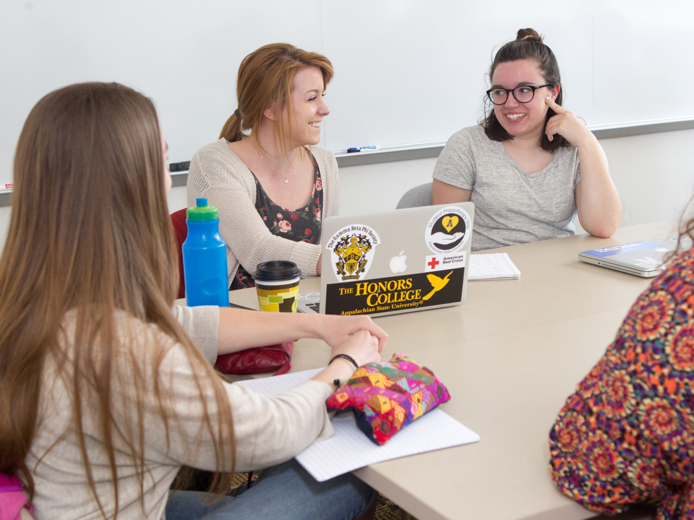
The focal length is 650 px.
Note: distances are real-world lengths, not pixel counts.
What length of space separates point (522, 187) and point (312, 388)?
51.9 inches

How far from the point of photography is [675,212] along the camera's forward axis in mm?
4066

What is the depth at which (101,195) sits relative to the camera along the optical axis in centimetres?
76

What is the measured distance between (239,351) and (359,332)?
212mm

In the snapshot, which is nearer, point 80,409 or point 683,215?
point 80,409

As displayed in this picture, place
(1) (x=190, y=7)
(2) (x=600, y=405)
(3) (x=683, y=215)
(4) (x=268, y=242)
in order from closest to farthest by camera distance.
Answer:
(2) (x=600, y=405), (3) (x=683, y=215), (4) (x=268, y=242), (1) (x=190, y=7)

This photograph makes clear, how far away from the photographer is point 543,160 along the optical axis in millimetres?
2059

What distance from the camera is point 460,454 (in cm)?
84

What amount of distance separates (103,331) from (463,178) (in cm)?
152

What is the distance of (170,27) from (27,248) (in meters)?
1.93

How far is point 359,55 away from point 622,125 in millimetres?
1694

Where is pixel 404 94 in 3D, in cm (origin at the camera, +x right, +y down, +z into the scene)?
(27, -78, 303)

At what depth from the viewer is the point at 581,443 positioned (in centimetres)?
72

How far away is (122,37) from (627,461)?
2275mm

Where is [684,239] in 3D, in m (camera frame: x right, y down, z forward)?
(0.91, -0.05, 1.73)

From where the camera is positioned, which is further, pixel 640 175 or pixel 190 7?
pixel 640 175

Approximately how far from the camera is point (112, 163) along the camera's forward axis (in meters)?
0.76

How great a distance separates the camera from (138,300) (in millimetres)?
780

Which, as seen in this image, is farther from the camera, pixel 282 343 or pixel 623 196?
pixel 623 196

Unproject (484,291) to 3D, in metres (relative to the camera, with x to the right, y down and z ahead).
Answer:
(0.32, 0.07, 1.49)

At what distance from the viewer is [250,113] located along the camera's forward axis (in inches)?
75.5

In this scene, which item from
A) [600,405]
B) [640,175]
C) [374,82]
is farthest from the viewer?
[640,175]

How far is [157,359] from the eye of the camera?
2.43ft
